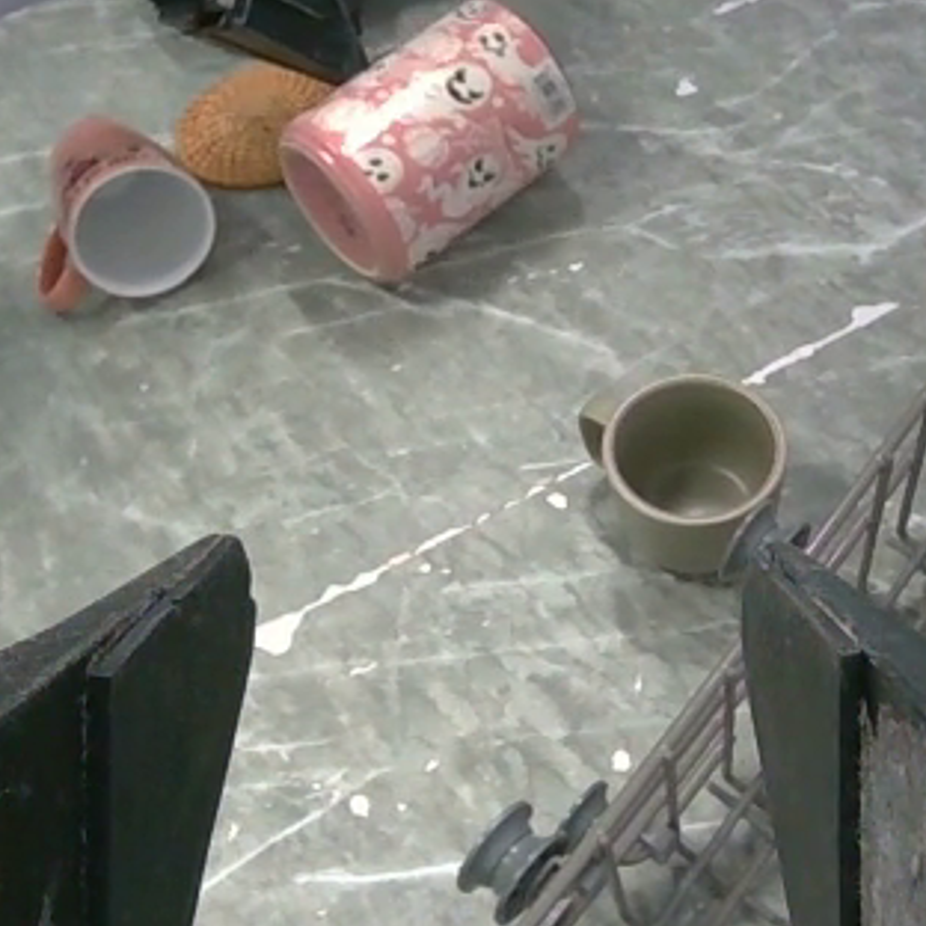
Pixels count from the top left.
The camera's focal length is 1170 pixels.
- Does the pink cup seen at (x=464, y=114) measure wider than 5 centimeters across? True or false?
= true
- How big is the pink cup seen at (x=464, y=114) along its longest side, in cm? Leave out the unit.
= 13.7
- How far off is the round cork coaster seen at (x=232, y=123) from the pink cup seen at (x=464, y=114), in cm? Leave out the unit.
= 18.0
